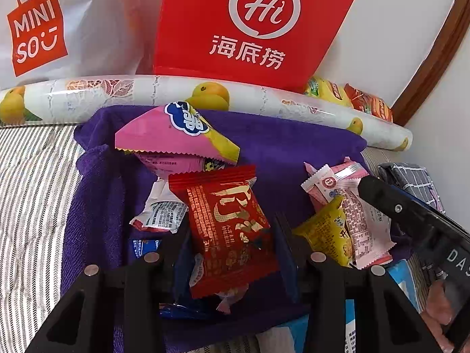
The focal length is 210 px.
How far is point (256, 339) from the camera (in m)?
0.119
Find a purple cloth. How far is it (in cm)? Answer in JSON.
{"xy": [114, 186], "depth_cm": 14.1}
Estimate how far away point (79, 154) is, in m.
0.173
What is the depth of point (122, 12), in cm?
15.8
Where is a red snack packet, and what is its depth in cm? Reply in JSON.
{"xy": [229, 223], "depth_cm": 9.9}
